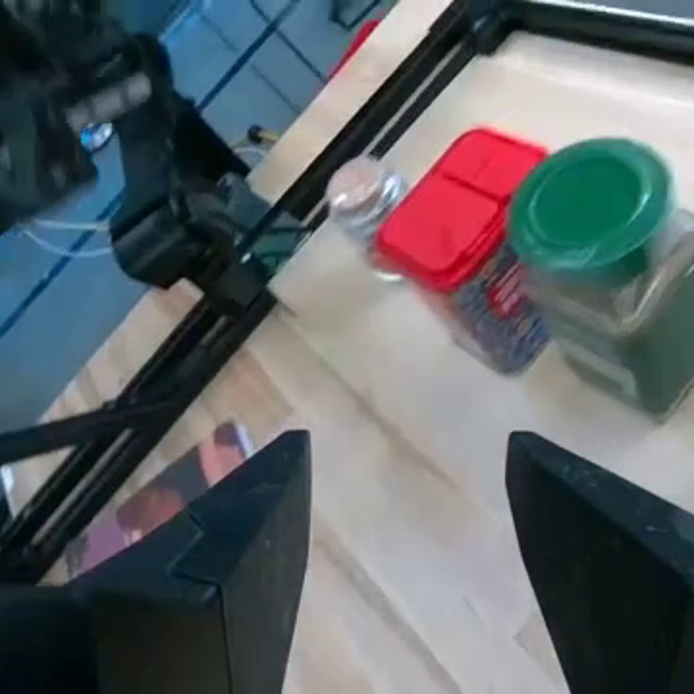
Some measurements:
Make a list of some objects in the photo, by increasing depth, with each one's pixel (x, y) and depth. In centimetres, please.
1. red lid spice container: [448, 234]; 23.7 cm
2. small glass shaker: [365, 191]; 38.3 cm

